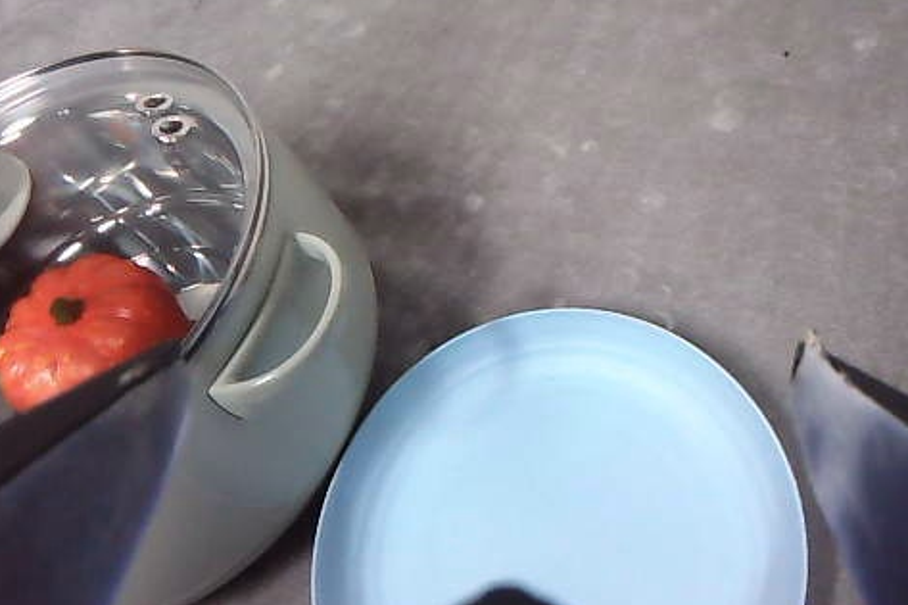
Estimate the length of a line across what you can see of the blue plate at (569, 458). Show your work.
True size ~ 19.6 cm
Edges: (331, 484), (795, 484)
Size in the image = 795 - 331 = 464 px
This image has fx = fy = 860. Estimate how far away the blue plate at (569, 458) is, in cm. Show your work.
Depth = focal length * true size / size in the image = 860 * 19.6 / 464 = 36.3 cm
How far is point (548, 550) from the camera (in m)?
0.364
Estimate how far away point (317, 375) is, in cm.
35.1
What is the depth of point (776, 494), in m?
0.338
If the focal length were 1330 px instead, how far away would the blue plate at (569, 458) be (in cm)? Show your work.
Depth = focal length * true size / size in the image = 1330 * 19.6 / 464 = 56.2 cm
